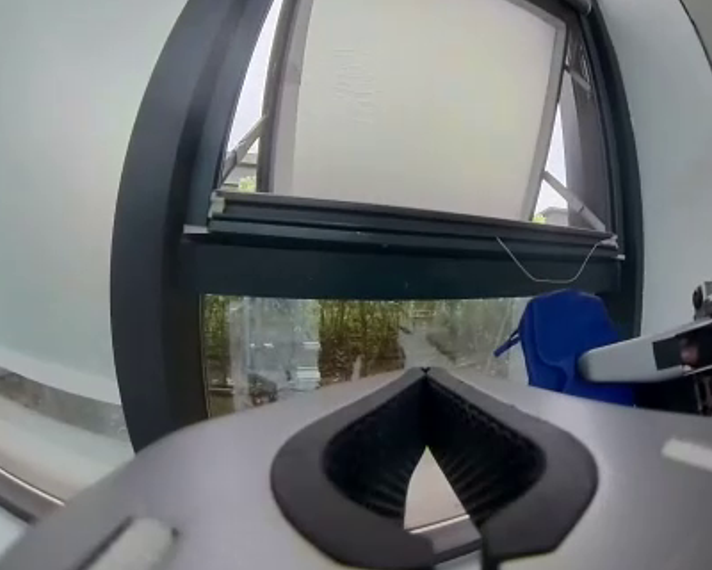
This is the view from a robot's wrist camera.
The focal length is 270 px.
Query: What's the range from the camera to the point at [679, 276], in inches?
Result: 12.5in
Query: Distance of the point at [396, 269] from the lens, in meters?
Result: 0.380m
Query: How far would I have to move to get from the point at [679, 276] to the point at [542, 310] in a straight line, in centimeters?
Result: 55.0cm
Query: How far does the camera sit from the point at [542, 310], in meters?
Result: 0.180m
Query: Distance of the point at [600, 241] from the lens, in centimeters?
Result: 41.7cm
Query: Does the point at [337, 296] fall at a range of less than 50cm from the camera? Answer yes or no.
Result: yes
